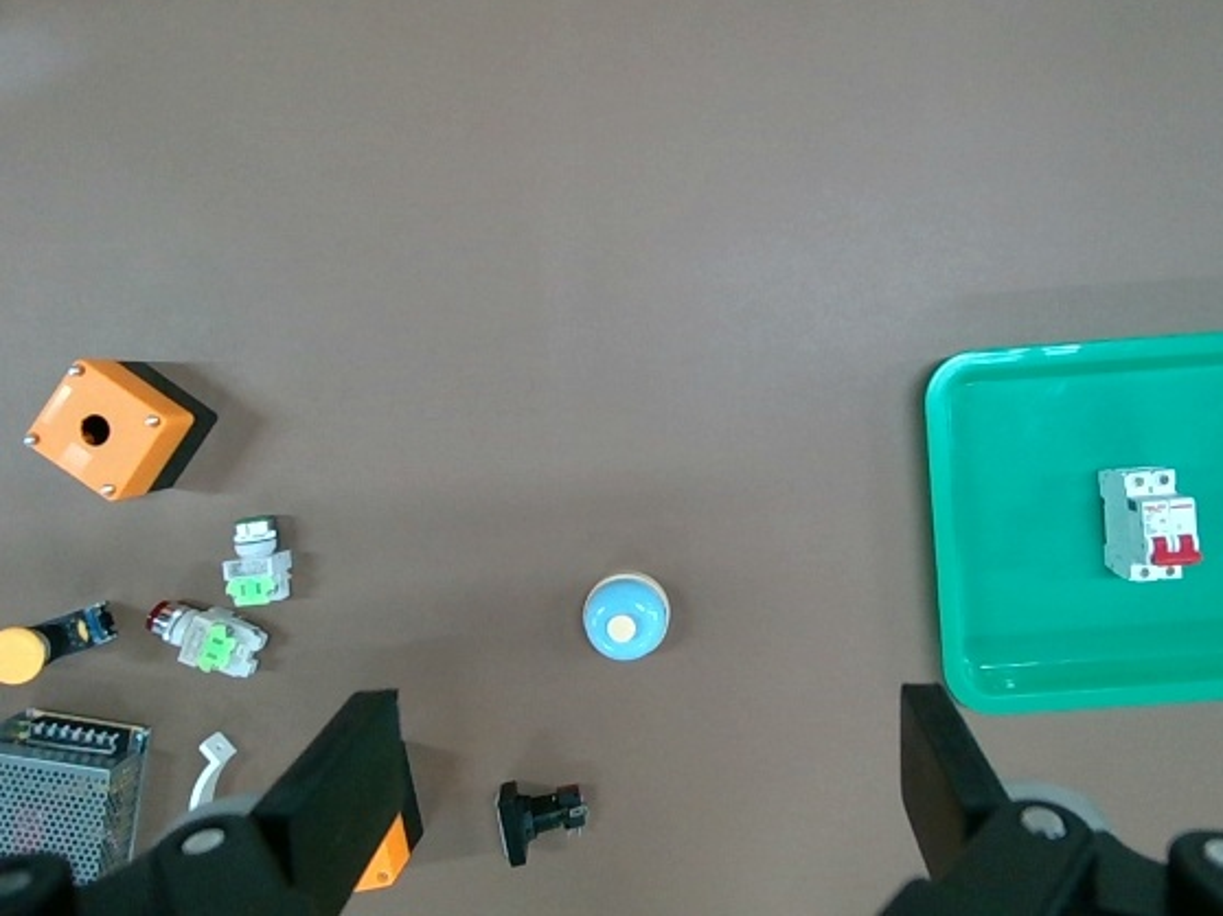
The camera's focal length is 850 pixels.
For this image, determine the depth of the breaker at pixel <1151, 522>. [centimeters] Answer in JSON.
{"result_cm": 56.5}

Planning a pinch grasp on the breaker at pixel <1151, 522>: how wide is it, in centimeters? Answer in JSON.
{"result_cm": 6.3}

